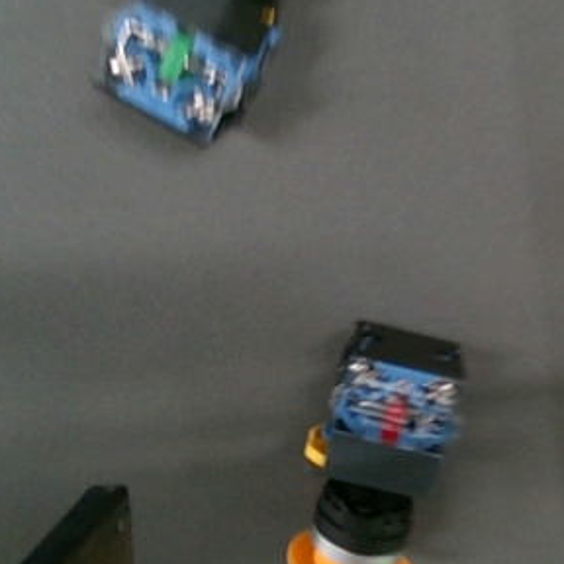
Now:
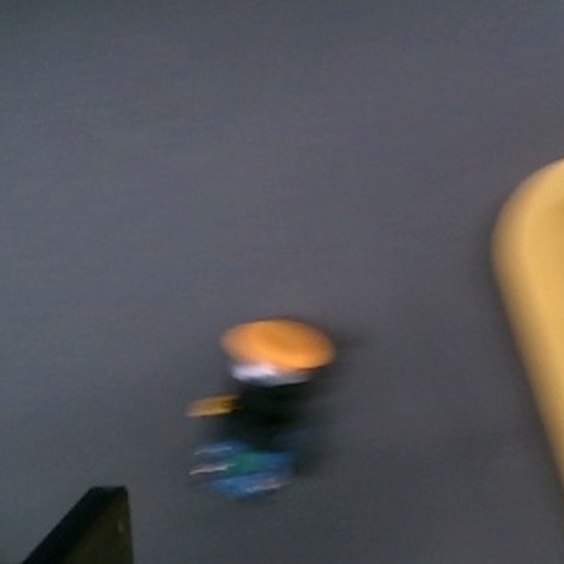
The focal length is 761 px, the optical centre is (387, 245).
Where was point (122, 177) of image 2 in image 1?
out of view
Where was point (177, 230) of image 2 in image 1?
out of view
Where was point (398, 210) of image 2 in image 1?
out of view
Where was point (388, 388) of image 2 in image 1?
[443, 3]
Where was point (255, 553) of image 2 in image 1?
[162, 256]
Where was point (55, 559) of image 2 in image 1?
on the gripper
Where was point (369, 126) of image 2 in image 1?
out of view
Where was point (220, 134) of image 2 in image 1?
out of view
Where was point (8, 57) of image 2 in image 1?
out of view
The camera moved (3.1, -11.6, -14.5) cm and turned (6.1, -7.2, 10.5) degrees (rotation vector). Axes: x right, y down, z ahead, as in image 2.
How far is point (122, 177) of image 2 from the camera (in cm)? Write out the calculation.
In image 1: out of view, so can't triangulate
Estimated depth ≈ 35.1 cm
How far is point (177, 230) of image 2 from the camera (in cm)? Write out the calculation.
In image 1: out of view, so can't triangulate
Estimated depth ≈ 35.3 cm
